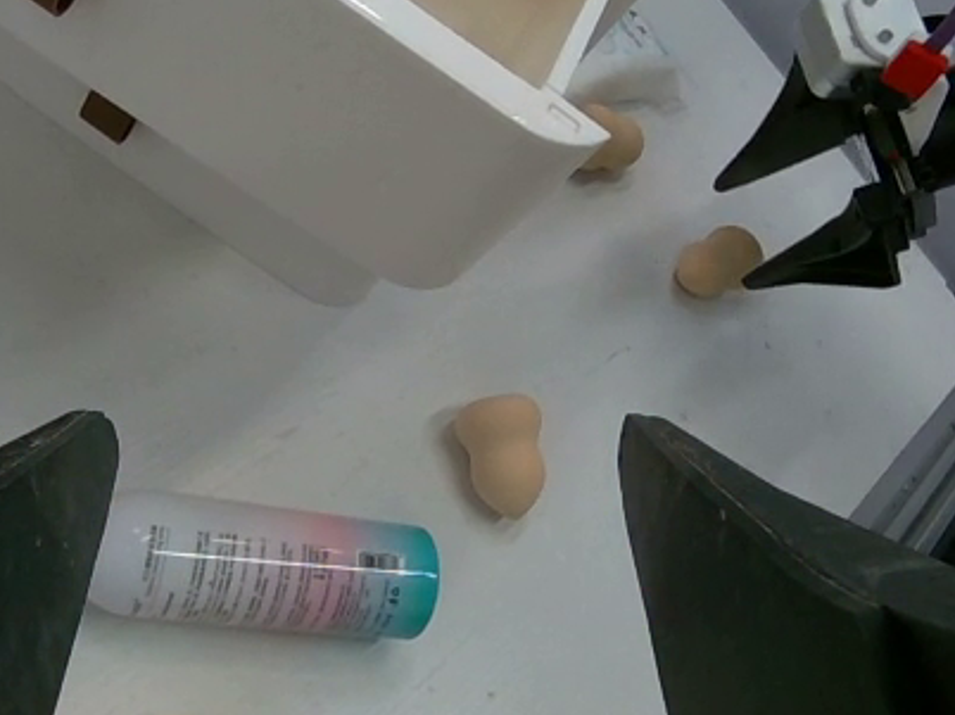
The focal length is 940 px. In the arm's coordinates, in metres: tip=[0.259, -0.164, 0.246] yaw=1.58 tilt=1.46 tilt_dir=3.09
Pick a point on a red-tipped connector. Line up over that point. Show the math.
Red-tipped connector: pixel (915, 70)
Going straight down, the gripper lands at: (87, 689)
Offset right in the image ≈ 0.260 m
Offset up in the image ≈ 0.234 m
Image right, in the arm's axes = (cos(yaw), sin(yaw)) = (cos(1.58), sin(1.58)) = (-0.009, 1.000)
Image up, in the arm's axes = (-sin(yaw), cos(yaw)) = (-1.000, -0.009)
Move = offset right × image right + offset up × image up = 0.260 × (-0.009, 1.000) + 0.234 × (-1.000, -0.009) = (-0.236, 0.258) m
New position = tip + move = (0.259, -0.164) + (-0.236, 0.258) = (0.023, 0.094) m
Distance to move = √((-0.236)² + 0.258²) = 0.350 m
Lined up to begin with (within 0.02 m)? 0.350 ≥ 0.02, so no
